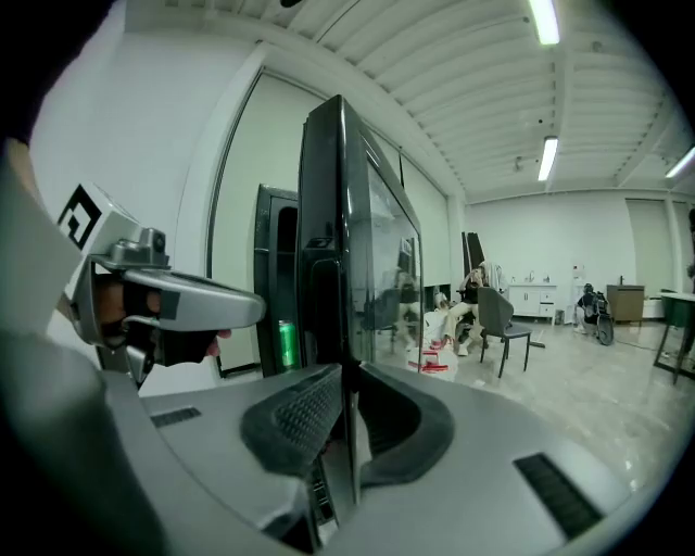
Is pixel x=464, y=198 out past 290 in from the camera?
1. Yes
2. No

2. No

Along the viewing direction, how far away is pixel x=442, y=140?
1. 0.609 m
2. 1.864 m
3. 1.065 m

2. 1.864 m

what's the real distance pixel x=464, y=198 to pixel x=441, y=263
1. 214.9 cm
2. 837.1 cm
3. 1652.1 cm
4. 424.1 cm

1. 214.9 cm

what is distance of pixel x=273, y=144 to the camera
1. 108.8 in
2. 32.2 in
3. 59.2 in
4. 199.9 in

2. 32.2 in

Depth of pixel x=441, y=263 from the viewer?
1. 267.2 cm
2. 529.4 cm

1. 267.2 cm

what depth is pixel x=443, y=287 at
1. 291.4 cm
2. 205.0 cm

1. 291.4 cm

